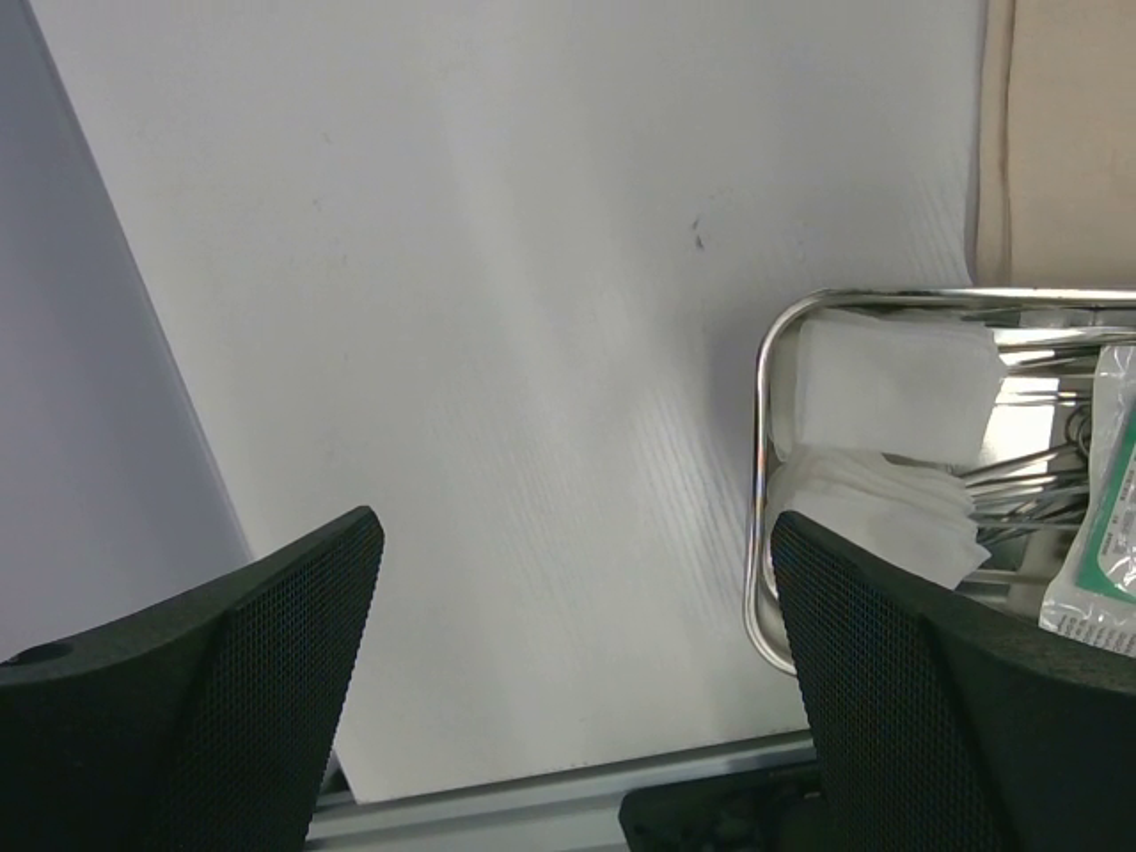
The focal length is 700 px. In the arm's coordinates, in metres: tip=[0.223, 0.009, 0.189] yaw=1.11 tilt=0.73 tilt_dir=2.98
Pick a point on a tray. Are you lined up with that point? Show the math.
Tray: pixel (1094, 318)
Going straight down, the gripper lands at: (675, 413)
Error right in the image ~ 0.162 m
Error up in the image ~ 0.046 m
Image right, in the arm's axes = (cos(yaw), sin(yaw)) = (cos(1.11), sin(1.11)) = (0.445, 0.896)
Image up, in the arm's axes = (-sin(yaw), cos(yaw)) = (-0.896, 0.445)
Move = error right * image right + error up * image up = 0.162 * (0.445, 0.896) + 0.046 * (-0.896, 0.445) = (0.031, 0.166) m
Goal = tip + move = (0.223, 0.009) + (0.031, 0.166) = (0.254, 0.175) m
Distance to move = sqrt(0.031**2 + 0.166**2) = 0.169 m
Lined up (within 0.02 m)? 0.169 >= 0.02, so no
